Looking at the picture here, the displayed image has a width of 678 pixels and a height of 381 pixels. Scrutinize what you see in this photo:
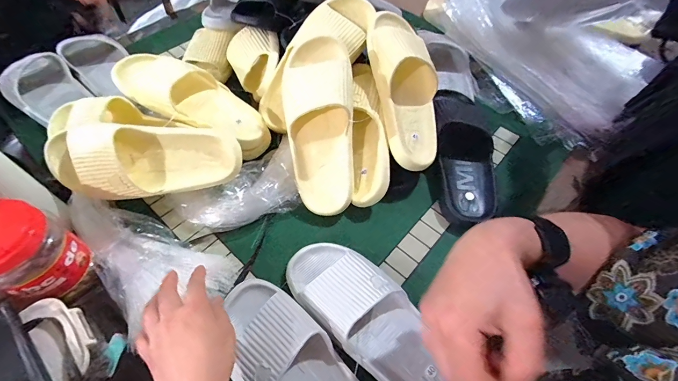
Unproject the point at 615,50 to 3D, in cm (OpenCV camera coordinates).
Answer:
(60.5, -30.7, 72.1)

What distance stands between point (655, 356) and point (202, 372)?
337 mm

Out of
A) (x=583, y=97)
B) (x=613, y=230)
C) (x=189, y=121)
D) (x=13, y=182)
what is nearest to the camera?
(x=613, y=230)

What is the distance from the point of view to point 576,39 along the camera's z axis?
0.713 m

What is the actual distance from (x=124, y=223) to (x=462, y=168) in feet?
1.700

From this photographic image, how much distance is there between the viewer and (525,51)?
2.131ft

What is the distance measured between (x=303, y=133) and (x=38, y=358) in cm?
40.2

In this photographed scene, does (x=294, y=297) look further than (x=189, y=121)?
No

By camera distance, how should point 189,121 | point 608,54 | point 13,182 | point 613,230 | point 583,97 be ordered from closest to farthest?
point 613,230 < point 13,182 < point 189,121 < point 583,97 < point 608,54

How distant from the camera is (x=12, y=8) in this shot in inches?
27.54

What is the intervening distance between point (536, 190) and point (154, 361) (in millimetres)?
615

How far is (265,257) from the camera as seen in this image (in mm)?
473

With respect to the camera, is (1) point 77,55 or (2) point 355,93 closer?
(2) point 355,93

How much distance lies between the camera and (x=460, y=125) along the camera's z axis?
0.535 m

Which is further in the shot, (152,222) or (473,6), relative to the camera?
(473,6)

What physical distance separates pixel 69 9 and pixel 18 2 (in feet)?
0.300

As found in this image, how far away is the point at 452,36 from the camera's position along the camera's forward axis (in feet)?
2.374

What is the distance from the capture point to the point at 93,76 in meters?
0.630

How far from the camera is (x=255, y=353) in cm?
35.7

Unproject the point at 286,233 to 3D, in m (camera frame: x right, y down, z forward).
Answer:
(-0.080, 0.066, 0.495)

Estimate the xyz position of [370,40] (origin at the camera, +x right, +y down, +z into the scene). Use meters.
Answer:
(0.051, -0.243, 0.524)

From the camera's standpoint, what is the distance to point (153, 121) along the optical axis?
505mm

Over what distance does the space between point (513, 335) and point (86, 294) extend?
1.591 feet
